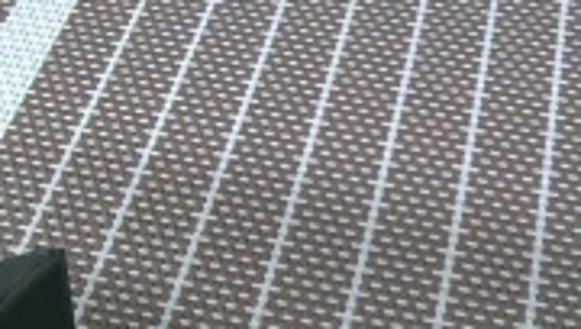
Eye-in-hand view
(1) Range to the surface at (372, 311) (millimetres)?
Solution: 101 mm, roughly.
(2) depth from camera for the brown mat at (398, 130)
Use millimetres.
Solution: Approximately 118 mm.
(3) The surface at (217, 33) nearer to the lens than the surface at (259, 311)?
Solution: Nope
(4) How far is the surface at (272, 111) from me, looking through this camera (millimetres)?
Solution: Maybe 122 mm.
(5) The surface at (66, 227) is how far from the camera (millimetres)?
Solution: About 112 mm.
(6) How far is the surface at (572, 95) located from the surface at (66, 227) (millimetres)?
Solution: Approximately 87 mm.
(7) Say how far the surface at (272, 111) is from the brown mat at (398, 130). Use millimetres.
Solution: Approximately 22 mm.
